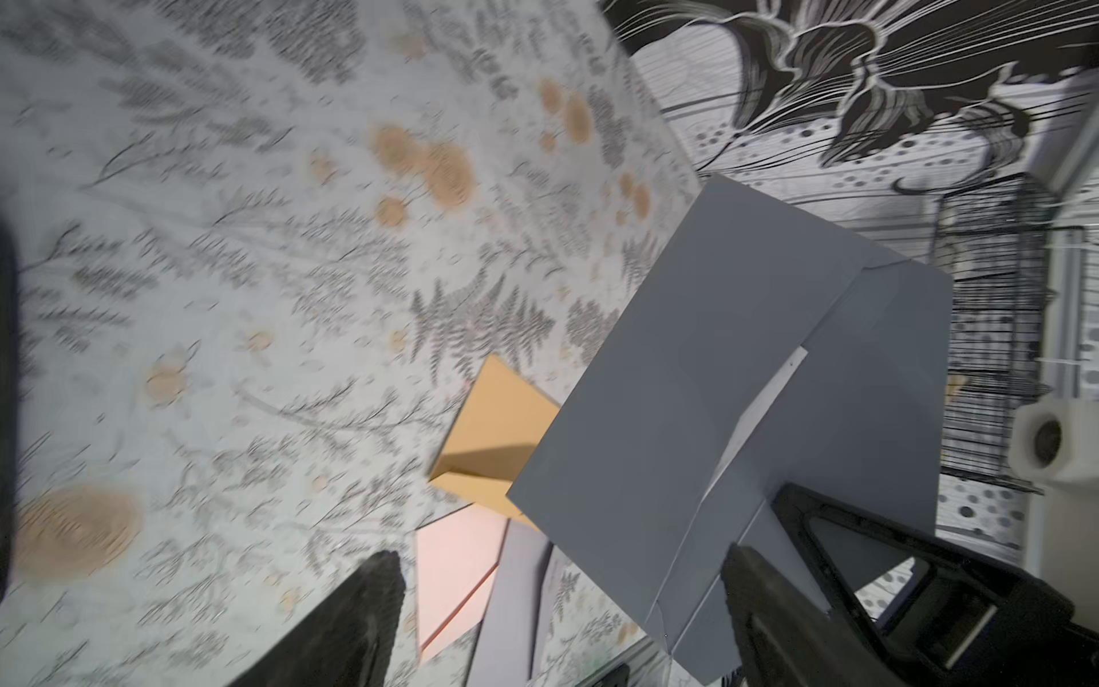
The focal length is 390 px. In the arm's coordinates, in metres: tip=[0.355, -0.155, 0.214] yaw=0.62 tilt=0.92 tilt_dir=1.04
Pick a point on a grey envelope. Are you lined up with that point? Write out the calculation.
Grey envelope: pixel (765, 280)
Where the gripper would land if it went straight down: (287, 406)
Offset right in the picture: about 0.163 m
Offset up in the picture: about 0.067 m
Picture right, in the arm's axes = (cos(yaw), sin(yaw)) = (cos(0.62), sin(0.62)) = (0.814, 0.581)
Picture up, in the arm's axes = (-sin(yaw), cos(yaw)) = (-0.581, 0.814)
Move = offset right * picture right + offset up * picture up = 0.163 * (0.814, 0.581) + 0.067 * (-0.581, 0.814) = (0.094, 0.149) m
Target = tip + move = (0.355, -0.155) + (0.094, 0.149) = (0.449, -0.006) m
Length of the move = sqrt(0.094^2 + 0.149^2) = 0.176 m
Lined up (within 0.02 m)? 0.176 >= 0.02, so no
